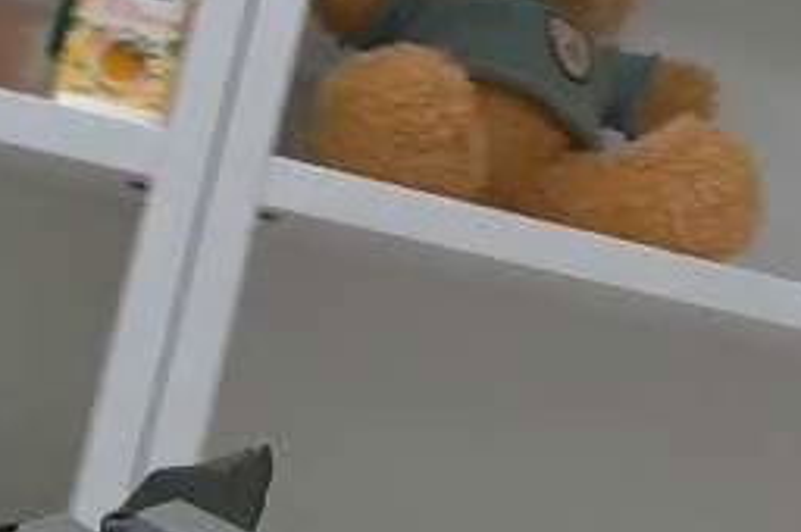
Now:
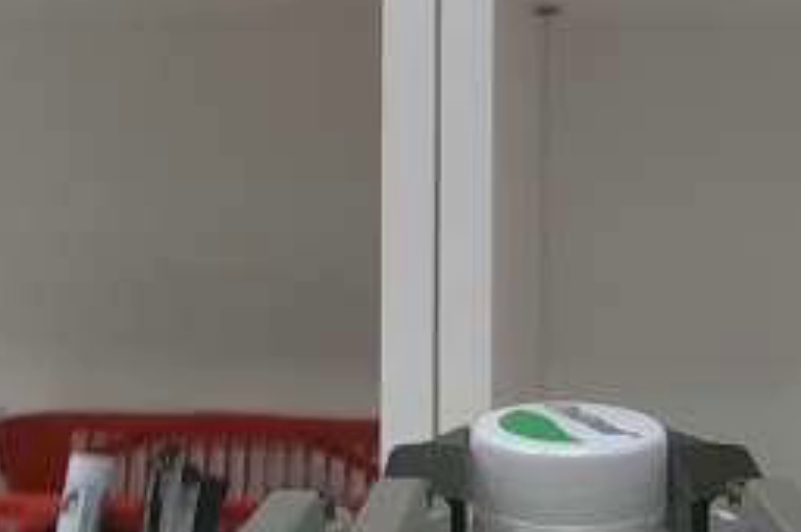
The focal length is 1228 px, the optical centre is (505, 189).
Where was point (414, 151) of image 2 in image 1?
[135, 389]
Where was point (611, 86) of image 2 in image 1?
[283, 307]
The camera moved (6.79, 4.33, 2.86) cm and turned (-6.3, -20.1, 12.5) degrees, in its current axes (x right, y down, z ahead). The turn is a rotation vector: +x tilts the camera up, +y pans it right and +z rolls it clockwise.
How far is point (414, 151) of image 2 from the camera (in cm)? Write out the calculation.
Same point in image 1: (135, 389)
Lens distortion: small
Corrected for the turn = (135, 389) rotated by (6.3, 20.1, -12.5) degrees = (610, 273)
Shift in x = 610 - 414 = 196 px
Pixels from centre = 610 - 505 = 105 px
Depth = (focal length * move right - pixels from centre * move ahead) / shift = (1228 * 6.79 - 105 * 2.86) / 196 = (8338.12 - 300.3) / 196 = 8037.82 / 196 = 41.0 cm
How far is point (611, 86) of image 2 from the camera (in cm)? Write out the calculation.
Same point in image 1: (283, 307)
Lens distortion: small
Corrected for the turn = (283, 307) rotated by (6.3, 20.1, -12.5) degrees = (731, 169)
Shift in x = 731 - 611 = 120 px
Pixels from centre = 731 - 505 = 226 px
Depth = (focal length * move right - pixels from centre * move ahead) / shift = (1228 * 6.79 - 226 * 2.86) / 120 = (8338.12 - 646.36) / 120 = 7691.76 / 120 = 64.1 cm
